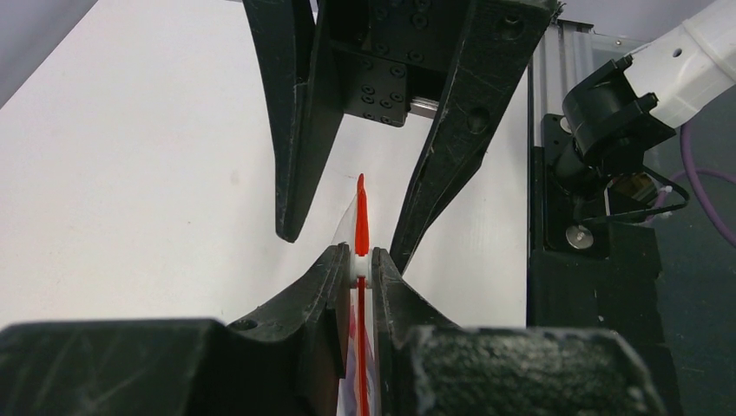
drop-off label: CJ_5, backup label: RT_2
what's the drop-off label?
CJ_5
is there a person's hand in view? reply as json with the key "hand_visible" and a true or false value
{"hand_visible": false}
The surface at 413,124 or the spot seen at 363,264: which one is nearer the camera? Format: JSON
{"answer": "spot seen at 363,264"}
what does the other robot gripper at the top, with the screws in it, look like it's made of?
probably metal
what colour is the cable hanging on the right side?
purple
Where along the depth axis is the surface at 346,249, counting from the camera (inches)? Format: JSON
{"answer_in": 5.4}
